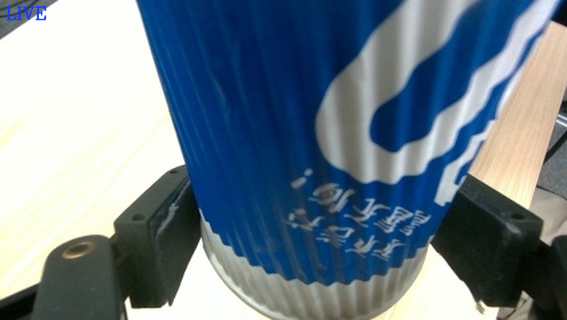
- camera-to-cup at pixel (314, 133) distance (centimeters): 4.3
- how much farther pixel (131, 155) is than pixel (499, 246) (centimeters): 23.2
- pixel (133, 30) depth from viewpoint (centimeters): 35.7
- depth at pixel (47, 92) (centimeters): 31.6
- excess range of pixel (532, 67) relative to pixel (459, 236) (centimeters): 29.8
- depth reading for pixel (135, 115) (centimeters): 31.2
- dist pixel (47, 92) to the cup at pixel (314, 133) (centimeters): 38.7
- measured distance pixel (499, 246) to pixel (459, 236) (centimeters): 1.2
